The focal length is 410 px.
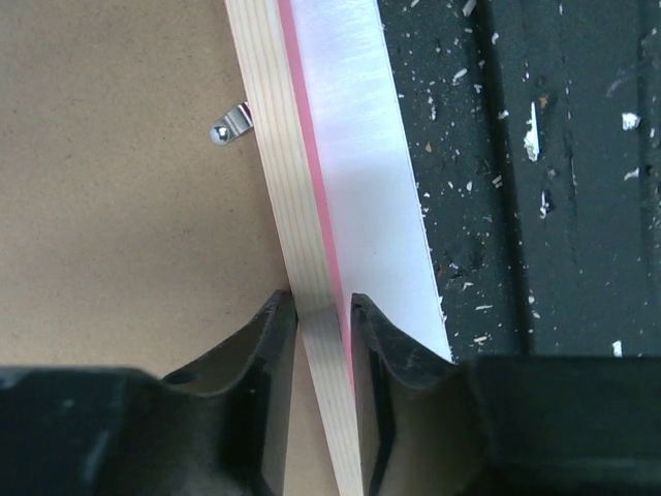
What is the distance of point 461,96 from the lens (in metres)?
0.130

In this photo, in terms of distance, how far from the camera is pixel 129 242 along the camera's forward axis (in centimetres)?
15.2

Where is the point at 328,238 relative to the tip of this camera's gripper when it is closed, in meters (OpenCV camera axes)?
(0.002, -0.022, -0.004)

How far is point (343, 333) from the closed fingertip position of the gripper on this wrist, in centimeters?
1.8

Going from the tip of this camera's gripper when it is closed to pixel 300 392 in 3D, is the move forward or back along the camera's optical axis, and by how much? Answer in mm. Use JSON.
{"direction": "forward", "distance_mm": 25}

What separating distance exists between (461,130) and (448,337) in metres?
0.081

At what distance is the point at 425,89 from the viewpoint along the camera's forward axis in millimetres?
130

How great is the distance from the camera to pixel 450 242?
0.149 metres

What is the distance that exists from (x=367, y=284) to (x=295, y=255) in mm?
30

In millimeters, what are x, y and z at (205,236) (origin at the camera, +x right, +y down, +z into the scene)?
(-46, -5, 149)

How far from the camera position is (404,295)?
6.13 inches

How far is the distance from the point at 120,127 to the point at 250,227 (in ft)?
0.178

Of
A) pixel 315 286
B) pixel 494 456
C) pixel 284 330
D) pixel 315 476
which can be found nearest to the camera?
pixel 494 456

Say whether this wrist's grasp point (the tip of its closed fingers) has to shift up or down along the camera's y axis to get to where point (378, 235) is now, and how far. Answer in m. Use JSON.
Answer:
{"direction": "up", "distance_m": 0.024}

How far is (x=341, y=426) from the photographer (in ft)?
0.568

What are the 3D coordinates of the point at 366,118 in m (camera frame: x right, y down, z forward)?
(0.011, -0.043, 0.133)

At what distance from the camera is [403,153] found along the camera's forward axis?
0.137 meters

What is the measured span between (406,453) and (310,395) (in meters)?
0.120

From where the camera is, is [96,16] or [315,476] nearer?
[96,16]

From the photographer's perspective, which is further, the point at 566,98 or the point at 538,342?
the point at 538,342

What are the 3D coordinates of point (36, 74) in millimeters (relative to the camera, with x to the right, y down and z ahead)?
(-95, -57, 130)

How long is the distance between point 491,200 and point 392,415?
0.100 metres

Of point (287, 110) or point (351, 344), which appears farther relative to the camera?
point (351, 344)

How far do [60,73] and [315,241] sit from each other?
0.098m

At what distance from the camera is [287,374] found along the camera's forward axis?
0.125m

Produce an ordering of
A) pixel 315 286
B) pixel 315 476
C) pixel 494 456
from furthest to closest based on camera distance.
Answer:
pixel 315 476 → pixel 315 286 → pixel 494 456

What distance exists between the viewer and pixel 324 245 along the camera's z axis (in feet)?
0.468
